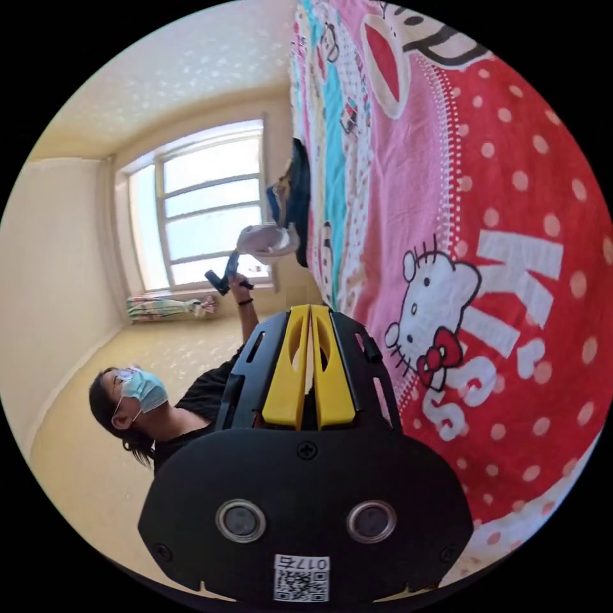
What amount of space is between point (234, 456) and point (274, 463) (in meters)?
0.013

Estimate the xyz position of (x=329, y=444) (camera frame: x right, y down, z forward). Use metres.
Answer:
(0.007, 0.040, 0.046)

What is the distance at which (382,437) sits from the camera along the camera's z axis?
47 millimetres

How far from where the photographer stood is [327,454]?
0.141 feet

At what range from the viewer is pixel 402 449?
4.2cm

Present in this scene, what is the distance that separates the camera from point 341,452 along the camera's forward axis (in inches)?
1.71

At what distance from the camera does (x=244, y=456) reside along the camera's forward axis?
41 millimetres

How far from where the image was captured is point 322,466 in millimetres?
40

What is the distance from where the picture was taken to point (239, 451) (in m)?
0.043

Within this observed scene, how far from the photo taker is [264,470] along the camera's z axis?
3.9 centimetres

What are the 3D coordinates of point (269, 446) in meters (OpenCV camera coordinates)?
(-0.011, 0.040, 0.045)

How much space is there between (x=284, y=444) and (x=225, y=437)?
0.064ft

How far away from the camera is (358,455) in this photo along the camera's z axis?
42 millimetres

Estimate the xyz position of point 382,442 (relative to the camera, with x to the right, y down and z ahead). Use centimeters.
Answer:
(2.4, 4.1, 4.5)
